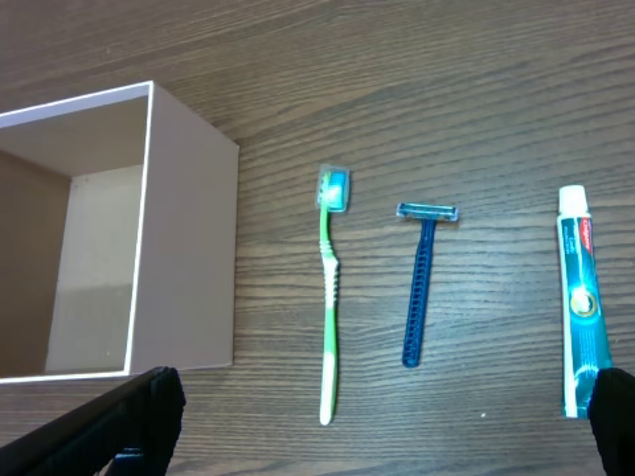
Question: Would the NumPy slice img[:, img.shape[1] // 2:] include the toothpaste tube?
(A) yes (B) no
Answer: (A) yes

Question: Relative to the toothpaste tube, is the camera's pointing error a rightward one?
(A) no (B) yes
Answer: (A) no

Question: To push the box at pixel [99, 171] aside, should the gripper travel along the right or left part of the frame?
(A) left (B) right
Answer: (A) left

